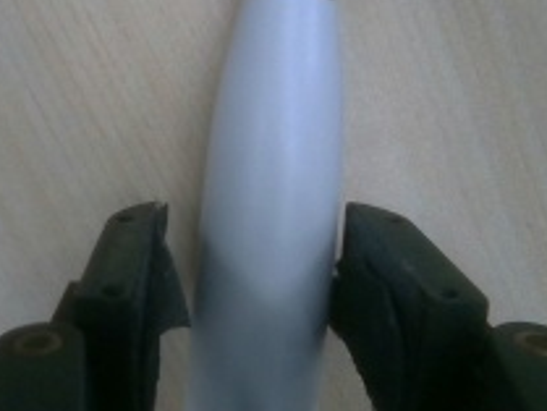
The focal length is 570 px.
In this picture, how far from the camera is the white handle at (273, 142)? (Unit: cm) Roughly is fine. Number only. 9
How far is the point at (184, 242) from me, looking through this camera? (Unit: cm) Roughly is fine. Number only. 12
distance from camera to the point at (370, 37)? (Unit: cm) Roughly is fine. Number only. 12
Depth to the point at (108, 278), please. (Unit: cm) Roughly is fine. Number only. 7
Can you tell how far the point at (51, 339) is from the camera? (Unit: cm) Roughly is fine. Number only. 6
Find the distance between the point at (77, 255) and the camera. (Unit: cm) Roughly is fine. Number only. 11
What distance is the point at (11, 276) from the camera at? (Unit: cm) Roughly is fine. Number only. 11
